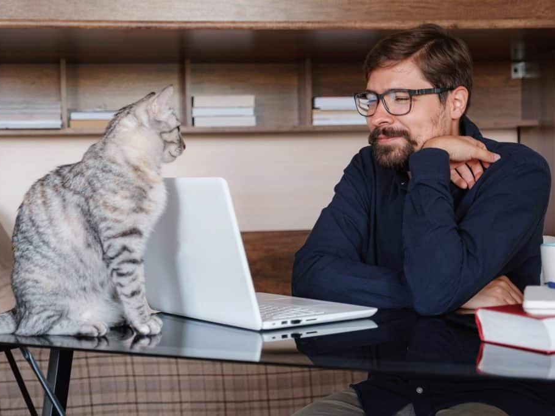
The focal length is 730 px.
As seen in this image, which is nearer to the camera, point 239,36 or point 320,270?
point 320,270

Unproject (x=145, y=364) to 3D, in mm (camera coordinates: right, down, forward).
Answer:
(-406, 483, 2245)

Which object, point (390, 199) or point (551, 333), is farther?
point (390, 199)

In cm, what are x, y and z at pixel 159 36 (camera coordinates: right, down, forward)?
(-40, -58, 246)

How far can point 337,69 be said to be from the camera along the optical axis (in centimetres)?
312

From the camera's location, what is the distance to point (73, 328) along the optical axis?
112 centimetres

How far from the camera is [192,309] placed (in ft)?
4.03

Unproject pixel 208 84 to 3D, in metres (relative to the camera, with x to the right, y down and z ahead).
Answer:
(-0.29, -0.51, 3.05)

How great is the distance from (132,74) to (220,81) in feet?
1.20

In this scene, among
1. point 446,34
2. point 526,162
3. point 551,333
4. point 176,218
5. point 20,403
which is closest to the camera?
point 551,333

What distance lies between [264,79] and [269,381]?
134 centimetres

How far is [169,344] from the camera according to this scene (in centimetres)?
102

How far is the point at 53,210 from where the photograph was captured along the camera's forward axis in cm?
115

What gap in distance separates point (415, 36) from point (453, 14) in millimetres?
885

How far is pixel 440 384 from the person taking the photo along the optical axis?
1274 millimetres

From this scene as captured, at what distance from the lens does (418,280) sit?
1258mm

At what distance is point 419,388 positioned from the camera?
1.23 m

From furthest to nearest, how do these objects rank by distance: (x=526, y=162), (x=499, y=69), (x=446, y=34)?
(x=499, y=69) > (x=446, y=34) > (x=526, y=162)

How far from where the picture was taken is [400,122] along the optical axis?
63.6 inches

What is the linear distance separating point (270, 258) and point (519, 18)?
130 centimetres

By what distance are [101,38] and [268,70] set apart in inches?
32.9

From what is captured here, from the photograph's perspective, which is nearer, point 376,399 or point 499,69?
point 376,399

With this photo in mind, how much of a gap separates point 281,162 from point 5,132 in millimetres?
1111
